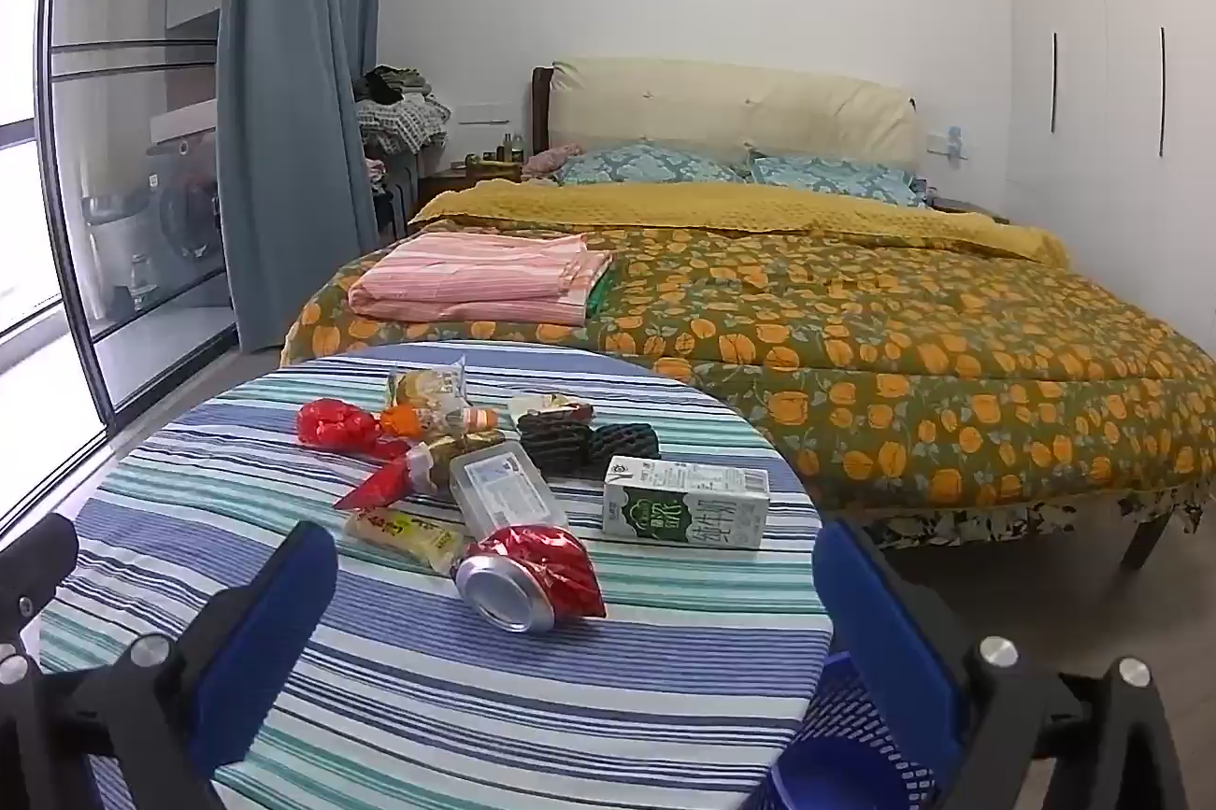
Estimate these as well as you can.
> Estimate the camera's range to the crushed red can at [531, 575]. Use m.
0.309 m
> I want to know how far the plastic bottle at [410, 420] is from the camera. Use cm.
47.4 cm
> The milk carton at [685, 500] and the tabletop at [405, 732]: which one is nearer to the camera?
the tabletop
